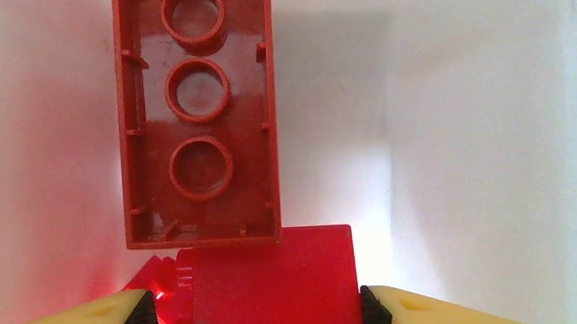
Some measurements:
Query: Reading the image line by line, starting at the top like a page of text, which of the square red lego near (275,303) or the upside-down red lego near (196,82) comes later?
Result: the square red lego
Query: Sliding the camera sideways to get the upside-down red lego near (196,82) out of the shot quickest, which way should it move, left or right?
Result: right
